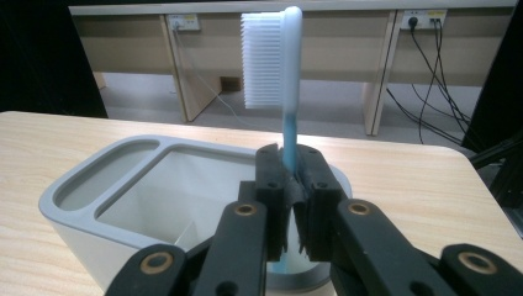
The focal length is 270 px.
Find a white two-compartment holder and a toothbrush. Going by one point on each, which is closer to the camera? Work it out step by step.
White two-compartment holder: at (144, 196), depth ≈ 16.2 cm
Toothbrush: at (271, 28), depth ≈ 8.6 cm
Depths: 8.6 < 16.2
Closer: toothbrush
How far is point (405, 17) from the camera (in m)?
1.166
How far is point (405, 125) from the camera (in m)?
1.623
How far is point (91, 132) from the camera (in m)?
0.425
